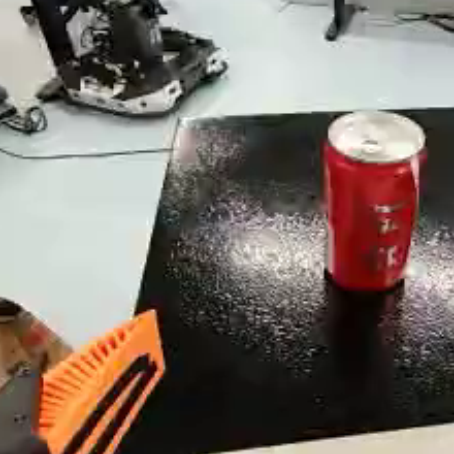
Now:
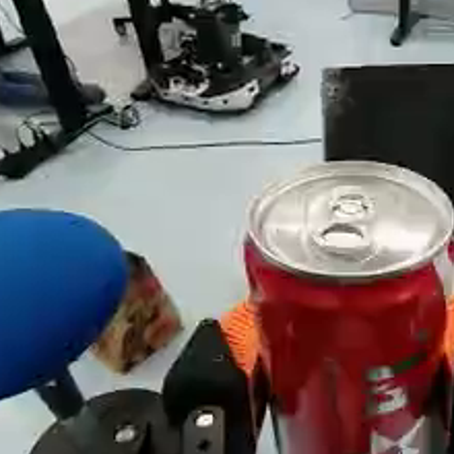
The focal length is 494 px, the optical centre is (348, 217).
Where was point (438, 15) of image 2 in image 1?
[375, 8]
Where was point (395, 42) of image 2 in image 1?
[330, 37]
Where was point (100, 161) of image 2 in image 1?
out of view
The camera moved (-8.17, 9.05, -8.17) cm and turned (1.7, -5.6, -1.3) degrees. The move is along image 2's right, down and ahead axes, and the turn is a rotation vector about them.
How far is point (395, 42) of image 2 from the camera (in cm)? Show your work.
Same point in image 1: (330, 37)
Lens distortion: small
With the camera's turn undone = (330, 37) rotated by (-1.7, 5.6, 1.3) degrees = (382, 53)
Shift in x = 382 - 395 = -13 px
Pixels from centre = 382 - 348 = 34 px
Depth = (focal length * move right - pixels from centre * move ahead) / shift = (494 * (-8.17) - 34 * (-8.17)) / (-13) = (-4035.98 - (-277.78)) / (-13) = -3758.2 / (-13) = 289.1 cm
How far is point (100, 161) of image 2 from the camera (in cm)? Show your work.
Same point in image 1: out of view, so can't triangulate
Depth ≈ 189.9 cm
